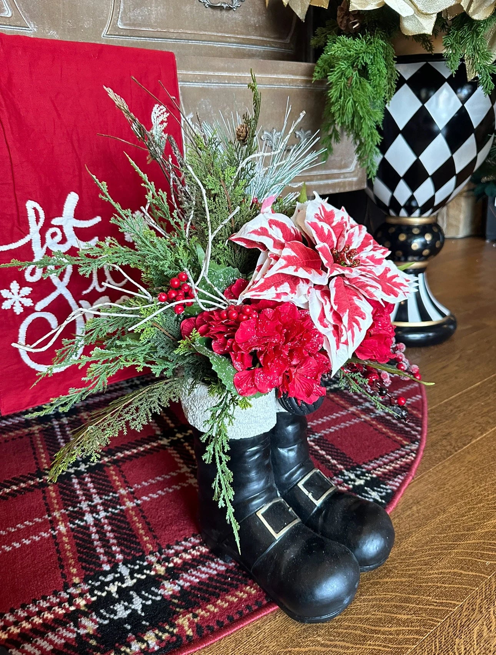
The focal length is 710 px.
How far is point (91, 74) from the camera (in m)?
1.06
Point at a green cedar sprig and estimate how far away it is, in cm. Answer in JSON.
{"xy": [115, 422], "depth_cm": 81.7}
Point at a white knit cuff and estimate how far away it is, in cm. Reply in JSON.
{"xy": [241, 416], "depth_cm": 81.8}
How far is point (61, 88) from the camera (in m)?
1.04
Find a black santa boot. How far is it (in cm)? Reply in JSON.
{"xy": [274, 538], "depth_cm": 83.8}
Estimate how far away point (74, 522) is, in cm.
99.0
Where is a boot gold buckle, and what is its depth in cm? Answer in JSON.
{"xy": [268, 525], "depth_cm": 84.4}
